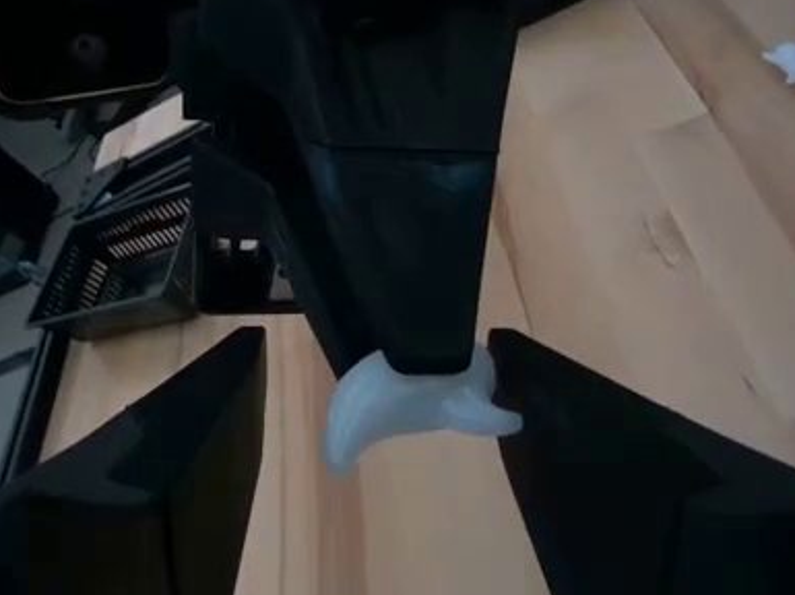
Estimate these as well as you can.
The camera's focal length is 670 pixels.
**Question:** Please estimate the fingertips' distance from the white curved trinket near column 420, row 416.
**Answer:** About 0.7 inches straight-line.

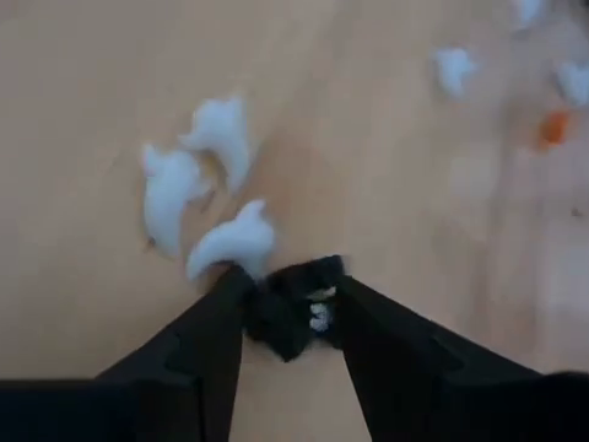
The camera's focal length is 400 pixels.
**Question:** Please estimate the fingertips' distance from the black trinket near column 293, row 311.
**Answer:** About 0.8 inches straight-line.

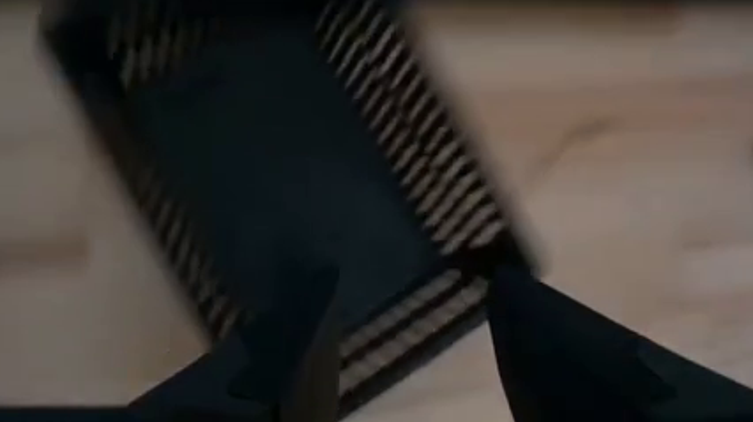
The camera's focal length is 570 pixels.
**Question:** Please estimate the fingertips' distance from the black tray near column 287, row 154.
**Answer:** About 5.7 inches straight-line.

